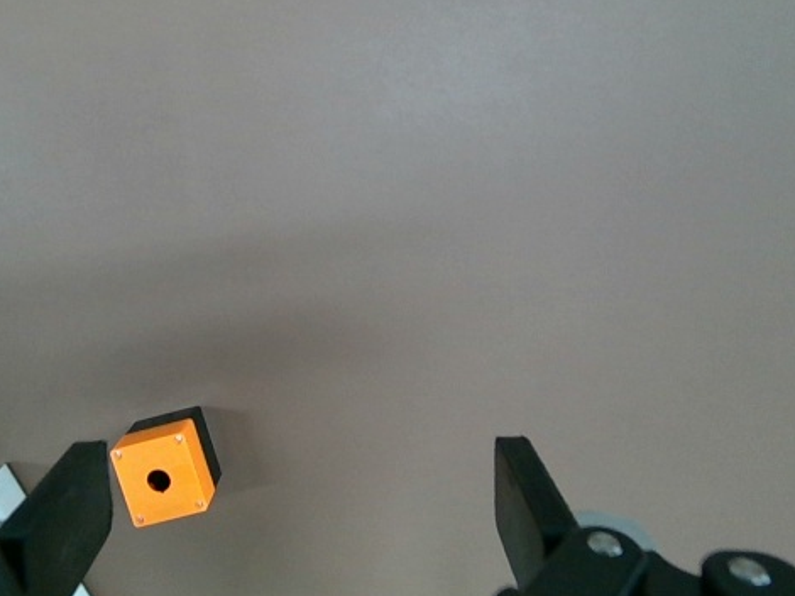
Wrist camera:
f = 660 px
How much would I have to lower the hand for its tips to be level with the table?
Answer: About 18.3 in
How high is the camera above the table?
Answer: About 24.5 in
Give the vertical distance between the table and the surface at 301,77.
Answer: About 0.0 in
